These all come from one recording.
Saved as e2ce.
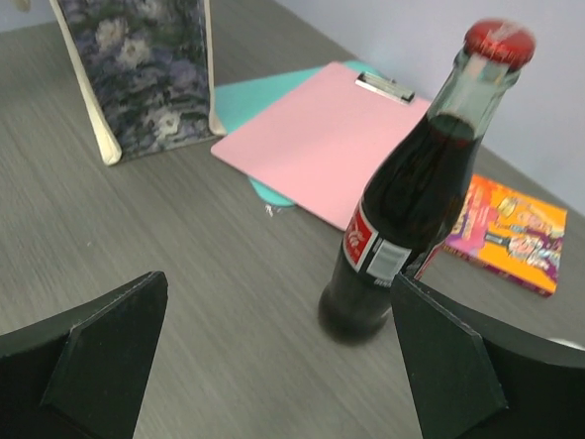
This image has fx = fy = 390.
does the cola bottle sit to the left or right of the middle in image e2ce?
right
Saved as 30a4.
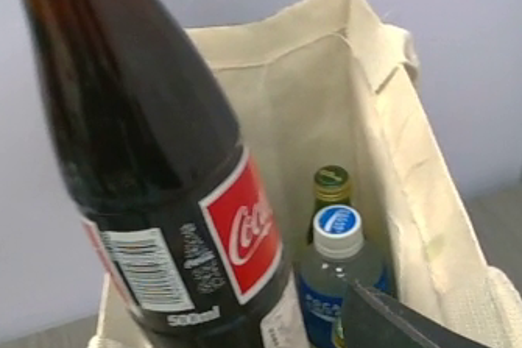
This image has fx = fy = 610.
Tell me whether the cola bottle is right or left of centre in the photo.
left
